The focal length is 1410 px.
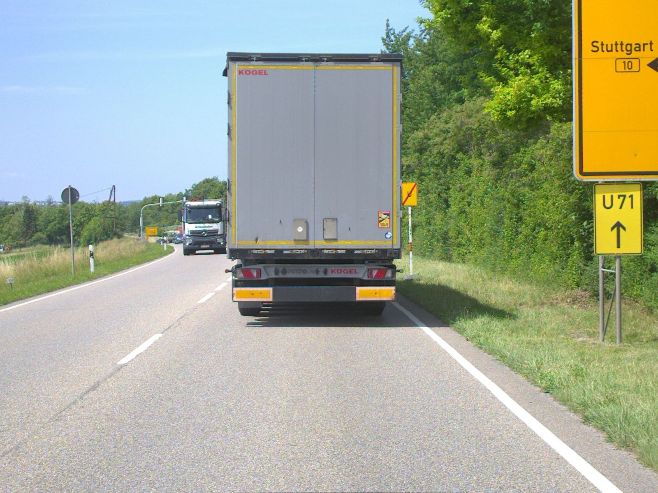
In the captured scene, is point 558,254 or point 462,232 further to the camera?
point 462,232

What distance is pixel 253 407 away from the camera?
1175 centimetres

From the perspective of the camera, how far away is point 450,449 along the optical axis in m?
9.71

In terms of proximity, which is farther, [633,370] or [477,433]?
[633,370]

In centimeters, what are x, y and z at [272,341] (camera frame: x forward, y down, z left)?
(1830, 123, 74)

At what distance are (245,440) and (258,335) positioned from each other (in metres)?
9.47

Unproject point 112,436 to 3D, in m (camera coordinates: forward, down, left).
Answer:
(10.11, 1.36, 1.55)

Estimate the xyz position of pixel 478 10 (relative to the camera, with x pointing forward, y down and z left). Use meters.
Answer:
(38.40, -6.42, -4.09)

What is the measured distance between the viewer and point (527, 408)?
38.8 ft

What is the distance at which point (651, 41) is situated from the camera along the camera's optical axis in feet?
56.8

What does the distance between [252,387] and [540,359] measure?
346 cm

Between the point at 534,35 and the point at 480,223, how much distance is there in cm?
709

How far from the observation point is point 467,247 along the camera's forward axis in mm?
45980

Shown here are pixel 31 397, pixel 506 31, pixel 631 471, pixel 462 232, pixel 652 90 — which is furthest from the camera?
pixel 462 232

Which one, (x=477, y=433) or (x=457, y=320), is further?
(x=457, y=320)

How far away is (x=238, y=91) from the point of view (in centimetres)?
1939

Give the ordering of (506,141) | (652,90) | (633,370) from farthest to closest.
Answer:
(506,141), (652,90), (633,370)

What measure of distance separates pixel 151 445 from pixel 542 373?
5555mm

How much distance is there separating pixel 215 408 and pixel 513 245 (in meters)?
26.6

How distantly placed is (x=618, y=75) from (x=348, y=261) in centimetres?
724

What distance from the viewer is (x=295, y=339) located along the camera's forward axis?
18.5 m

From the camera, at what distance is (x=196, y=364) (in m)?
15.1

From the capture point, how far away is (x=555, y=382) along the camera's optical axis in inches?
519
